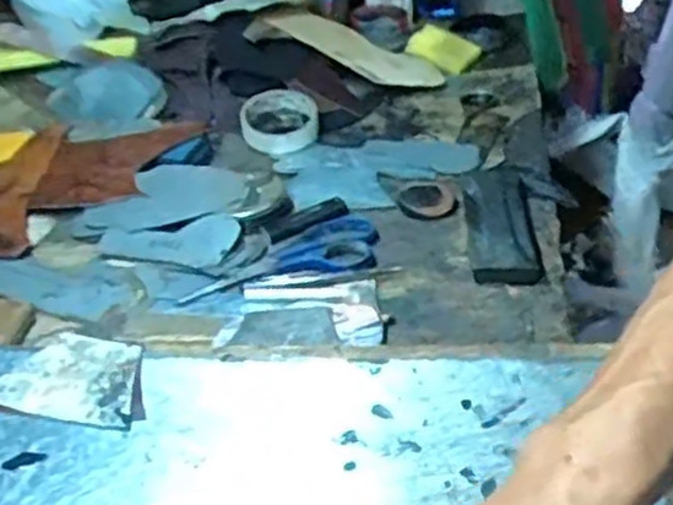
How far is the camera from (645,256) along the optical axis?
1.01 meters

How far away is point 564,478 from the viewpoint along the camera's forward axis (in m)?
0.31

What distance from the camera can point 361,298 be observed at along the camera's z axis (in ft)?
2.11

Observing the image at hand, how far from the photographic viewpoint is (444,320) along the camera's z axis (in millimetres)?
621

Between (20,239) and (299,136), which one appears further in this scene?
(299,136)

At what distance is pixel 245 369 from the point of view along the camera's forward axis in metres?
0.57

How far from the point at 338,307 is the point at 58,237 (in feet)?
1.01

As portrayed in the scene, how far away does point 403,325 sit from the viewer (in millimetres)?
616

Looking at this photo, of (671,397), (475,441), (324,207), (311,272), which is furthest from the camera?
(324,207)

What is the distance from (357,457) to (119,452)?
153mm

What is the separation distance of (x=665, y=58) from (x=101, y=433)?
184.2 cm

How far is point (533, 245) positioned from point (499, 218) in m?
0.04

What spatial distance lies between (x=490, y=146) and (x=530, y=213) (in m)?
0.17

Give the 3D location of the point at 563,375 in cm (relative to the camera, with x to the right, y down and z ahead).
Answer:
(14.2, 7.7, 51.2)

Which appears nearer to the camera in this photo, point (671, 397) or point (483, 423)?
point (671, 397)

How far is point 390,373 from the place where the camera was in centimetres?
54.0

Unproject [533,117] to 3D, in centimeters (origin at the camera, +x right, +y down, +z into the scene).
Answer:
(21.8, -15.0, 90.3)

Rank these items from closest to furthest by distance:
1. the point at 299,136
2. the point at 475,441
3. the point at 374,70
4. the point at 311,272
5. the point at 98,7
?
1. the point at 475,441
2. the point at 311,272
3. the point at 299,136
4. the point at 374,70
5. the point at 98,7

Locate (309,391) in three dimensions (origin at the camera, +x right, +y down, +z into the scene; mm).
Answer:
(-18, 92, 541)

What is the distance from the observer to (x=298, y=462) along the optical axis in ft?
1.63

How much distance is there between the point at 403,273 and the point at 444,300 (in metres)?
0.05

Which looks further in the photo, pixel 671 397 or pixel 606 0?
pixel 606 0

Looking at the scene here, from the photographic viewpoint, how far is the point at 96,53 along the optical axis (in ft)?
3.56
